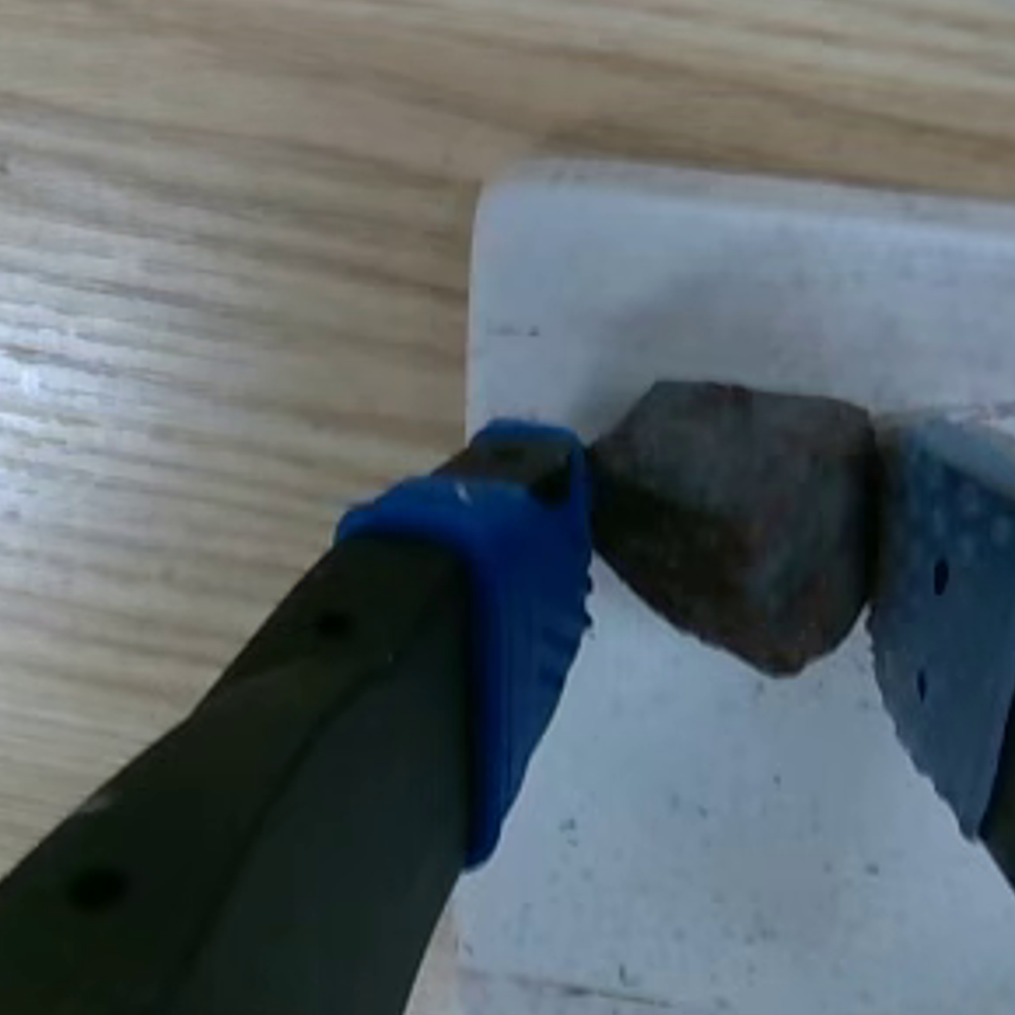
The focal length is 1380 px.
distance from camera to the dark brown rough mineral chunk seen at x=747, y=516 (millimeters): 129
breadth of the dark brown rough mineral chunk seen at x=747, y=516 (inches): 1
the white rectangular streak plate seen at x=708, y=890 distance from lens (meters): 0.14
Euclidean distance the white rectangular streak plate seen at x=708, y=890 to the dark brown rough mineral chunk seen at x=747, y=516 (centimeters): 4
